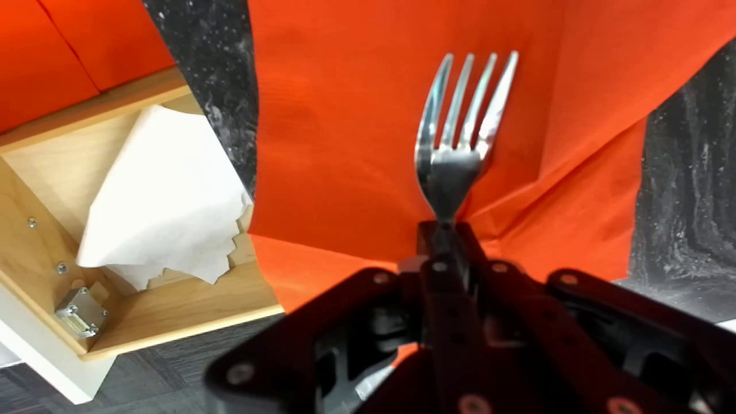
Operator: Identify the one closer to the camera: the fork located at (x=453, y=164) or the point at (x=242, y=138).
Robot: The fork located at (x=453, y=164)
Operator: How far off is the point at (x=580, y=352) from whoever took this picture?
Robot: Around 85 mm
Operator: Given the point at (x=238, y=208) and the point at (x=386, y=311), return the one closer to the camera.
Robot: The point at (x=386, y=311)
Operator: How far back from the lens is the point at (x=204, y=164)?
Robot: Around 396 mm
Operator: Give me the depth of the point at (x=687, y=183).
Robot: Around 252 mm
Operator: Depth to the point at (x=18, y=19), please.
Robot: Around 318 mm
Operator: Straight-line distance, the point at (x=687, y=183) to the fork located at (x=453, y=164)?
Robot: Around 176 mm
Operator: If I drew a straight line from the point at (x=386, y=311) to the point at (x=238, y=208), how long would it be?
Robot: Around 341 mm
